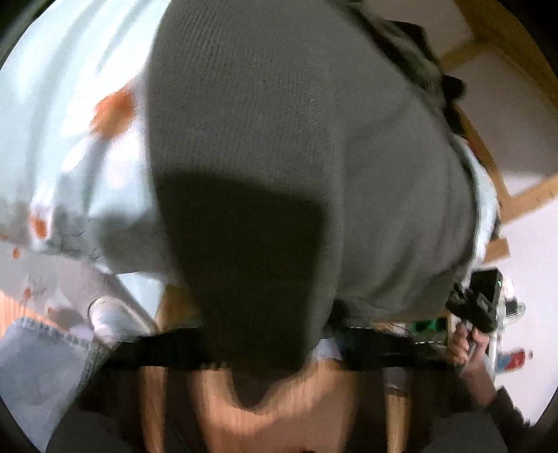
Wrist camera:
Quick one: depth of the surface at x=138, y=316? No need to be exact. about 311mm
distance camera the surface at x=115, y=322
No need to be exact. about 280mm
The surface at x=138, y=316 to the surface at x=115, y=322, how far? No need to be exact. about 50mm
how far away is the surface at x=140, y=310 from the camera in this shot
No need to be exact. about 314mm
